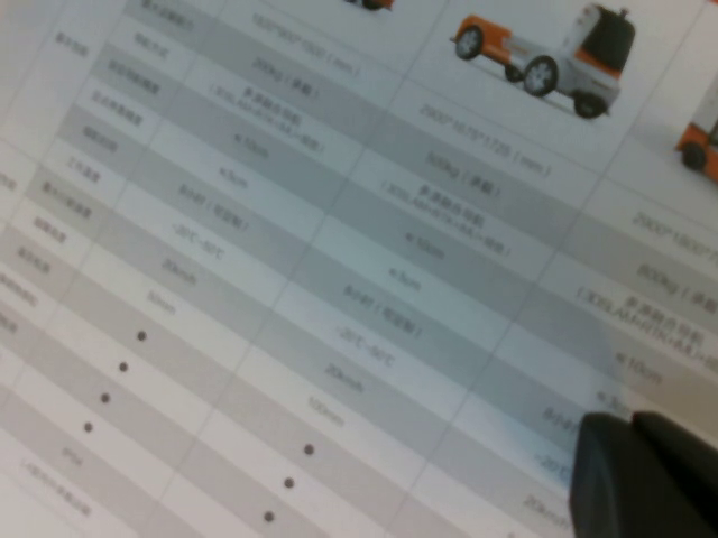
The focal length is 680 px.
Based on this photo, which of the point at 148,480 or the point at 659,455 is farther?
the point at 148,480

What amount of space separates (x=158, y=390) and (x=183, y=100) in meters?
0.07

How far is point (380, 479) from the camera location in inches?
5.46

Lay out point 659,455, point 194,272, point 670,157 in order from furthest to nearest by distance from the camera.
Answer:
point 194,272, point 670,157, point 659,455

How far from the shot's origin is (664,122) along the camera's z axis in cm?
13.1

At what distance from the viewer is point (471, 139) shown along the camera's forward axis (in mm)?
140

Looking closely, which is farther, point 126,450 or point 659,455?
point 126,450

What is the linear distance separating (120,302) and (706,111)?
0.13 metres

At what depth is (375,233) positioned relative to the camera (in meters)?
0.14

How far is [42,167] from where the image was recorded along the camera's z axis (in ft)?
0.53

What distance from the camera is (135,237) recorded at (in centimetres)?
15.5

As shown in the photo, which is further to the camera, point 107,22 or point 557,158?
point 107,22

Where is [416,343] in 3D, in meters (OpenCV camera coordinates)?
(0.012, 0.012, 0.139)

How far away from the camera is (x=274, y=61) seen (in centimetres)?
15.1

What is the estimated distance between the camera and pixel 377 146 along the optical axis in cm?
14.4

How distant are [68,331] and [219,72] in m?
0.07

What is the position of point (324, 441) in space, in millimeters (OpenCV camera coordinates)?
(-7, 33, 142)

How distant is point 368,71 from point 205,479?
95mm

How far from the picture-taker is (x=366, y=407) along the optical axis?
14.1 centimetres

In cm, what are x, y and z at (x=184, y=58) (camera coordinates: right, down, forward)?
(-3.9, -5.1, 15.5)

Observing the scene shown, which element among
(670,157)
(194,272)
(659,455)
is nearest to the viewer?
(659,455)

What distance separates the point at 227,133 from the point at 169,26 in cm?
2.9

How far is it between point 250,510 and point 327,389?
31 mm
